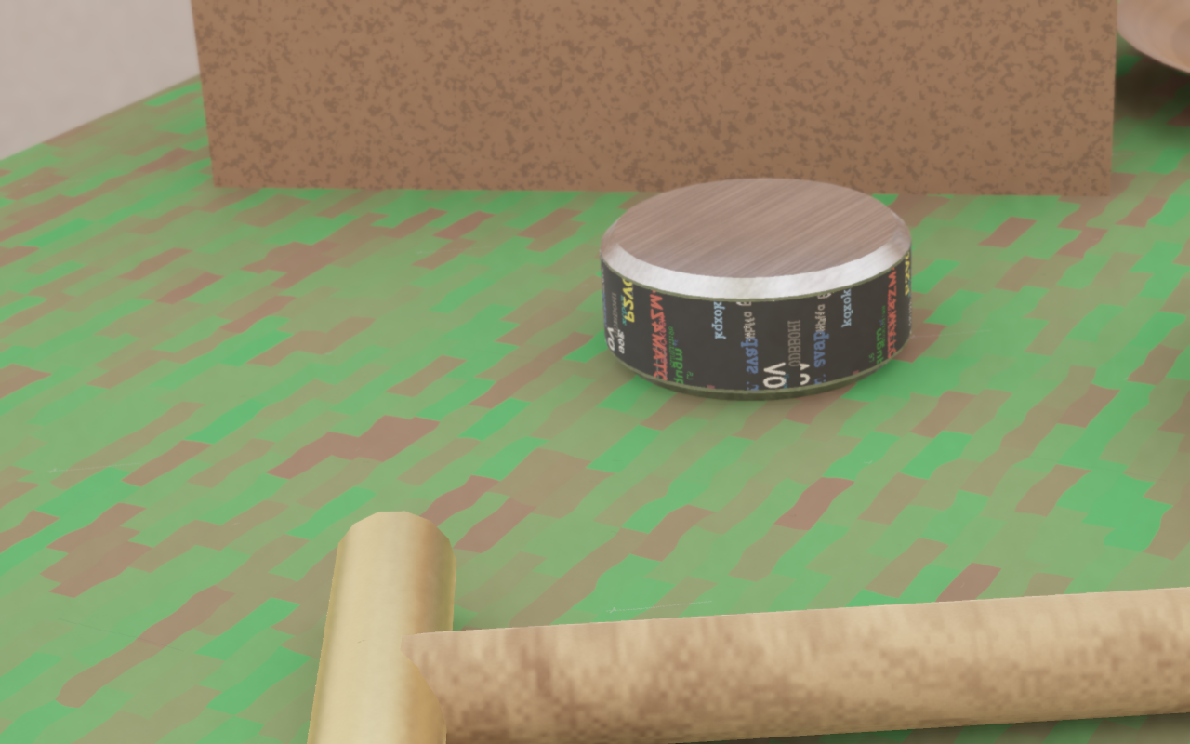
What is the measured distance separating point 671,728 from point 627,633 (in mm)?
20

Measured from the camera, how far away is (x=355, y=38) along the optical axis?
0.759m

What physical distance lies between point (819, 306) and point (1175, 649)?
0.568 feet

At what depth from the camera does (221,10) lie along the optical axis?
764mm

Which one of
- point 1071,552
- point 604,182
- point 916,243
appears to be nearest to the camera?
point 1071,552

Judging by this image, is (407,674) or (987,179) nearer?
(407,674)

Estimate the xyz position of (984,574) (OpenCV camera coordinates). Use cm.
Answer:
(8.8, 4.6, 52.0)

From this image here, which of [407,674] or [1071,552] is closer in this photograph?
[407,674]

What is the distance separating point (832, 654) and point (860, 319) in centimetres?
17.2

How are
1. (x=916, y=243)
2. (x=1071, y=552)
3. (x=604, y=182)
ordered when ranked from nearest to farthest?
(x=1071, y=552)
(x=916, y=243)
(x=604, y=182)

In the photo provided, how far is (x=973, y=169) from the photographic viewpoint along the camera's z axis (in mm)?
741

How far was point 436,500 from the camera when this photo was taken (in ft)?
1.861

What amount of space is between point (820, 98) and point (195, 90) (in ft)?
0.911

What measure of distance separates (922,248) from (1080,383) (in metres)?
0.107

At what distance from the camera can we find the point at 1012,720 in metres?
0.456

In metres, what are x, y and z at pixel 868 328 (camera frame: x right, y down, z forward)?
(0.072, -0.011, 0.608)

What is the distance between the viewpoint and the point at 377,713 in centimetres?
43.1

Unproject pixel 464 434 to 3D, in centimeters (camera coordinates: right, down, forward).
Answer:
(-3.4, 1.6, 60.1)

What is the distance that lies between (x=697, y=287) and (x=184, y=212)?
0.783ft

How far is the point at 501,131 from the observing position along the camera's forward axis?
0.764 metres

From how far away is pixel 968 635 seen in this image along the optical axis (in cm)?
45.1

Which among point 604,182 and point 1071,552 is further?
point 604,182

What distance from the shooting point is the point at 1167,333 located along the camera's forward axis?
2.086 feet
